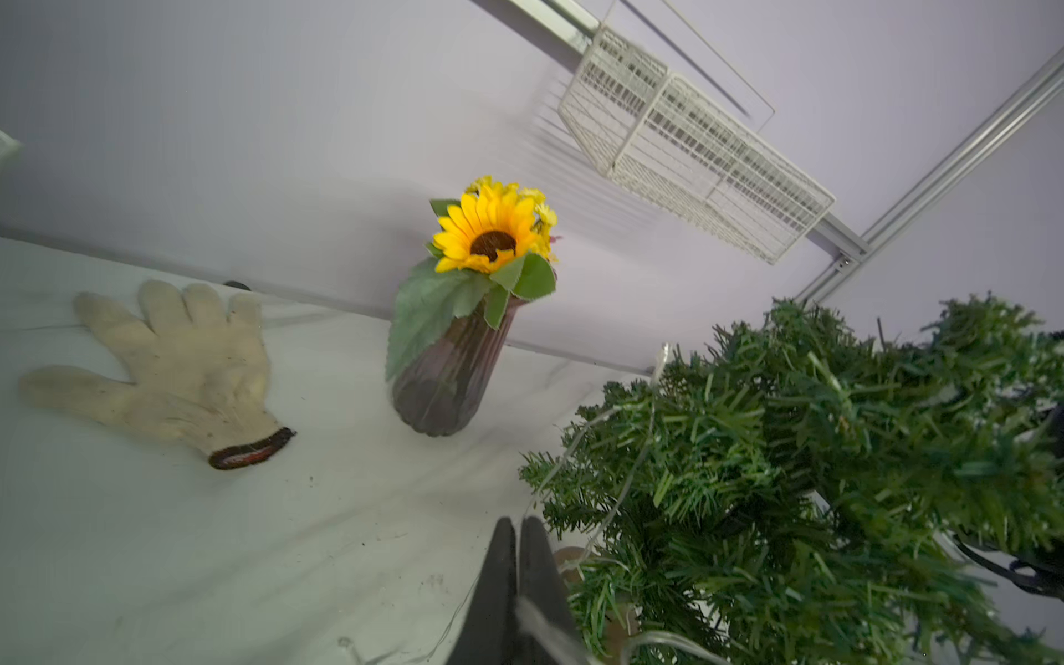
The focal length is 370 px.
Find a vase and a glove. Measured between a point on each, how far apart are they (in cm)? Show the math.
Vase: at (438, 391), depth ≈ 39.3 cm
Glove: at (197, 363), depth ≈ 34.8 cm
Offset in the image plane ≈ 21.7 cm
Depth offset = 39.3 - 34.8 = 4.5 cm
Total distance = sqrt(offset in the image plane^2 + depth offset^2) = sqrt(21.7^2 + 4.5^2) = 22.2 cm
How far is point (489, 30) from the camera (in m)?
0.37
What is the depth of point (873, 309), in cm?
70.4
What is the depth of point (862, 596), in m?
0.15
